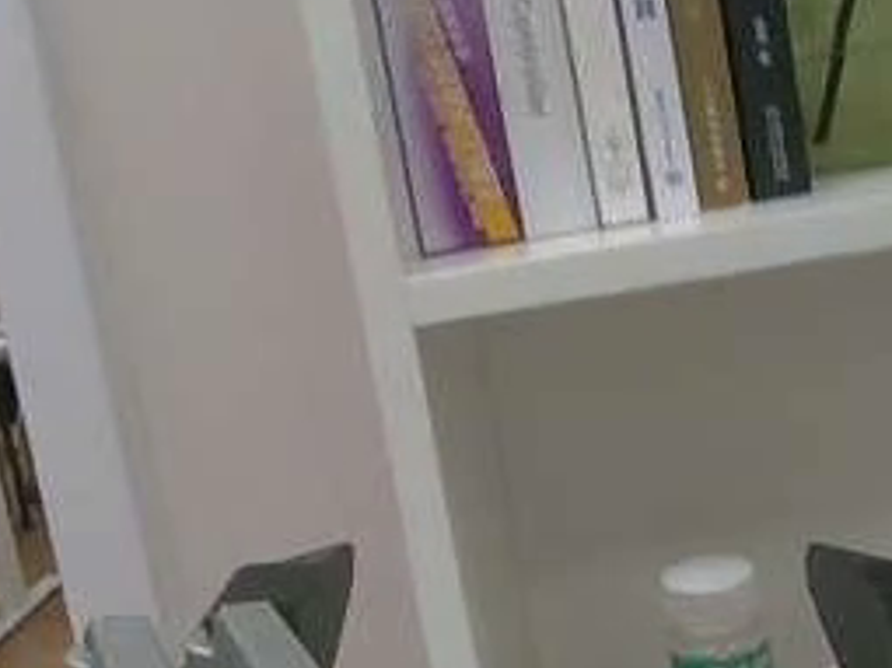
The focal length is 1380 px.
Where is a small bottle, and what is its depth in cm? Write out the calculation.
Position in the image: (725, 662)
Edge pixels: (668, 639), (762, 627)
Size in the image = √((762 - 668)² + (639 - 627)²) = 95 px
True size ≈ 3.8 cm
Depth = focal length × true size / size in the image = 1380 × 3.8 / 95 = 55.2 cm
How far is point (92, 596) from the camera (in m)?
0.783
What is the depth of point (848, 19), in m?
0.605
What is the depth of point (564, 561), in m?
0.772
